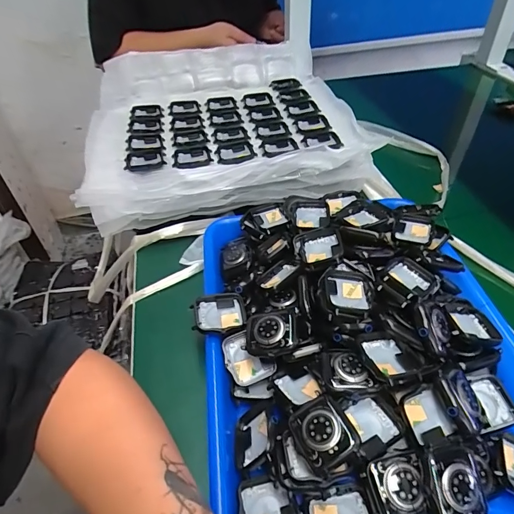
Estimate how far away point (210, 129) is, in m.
0.54
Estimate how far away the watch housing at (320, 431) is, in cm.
25.1
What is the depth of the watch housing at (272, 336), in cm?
30.6
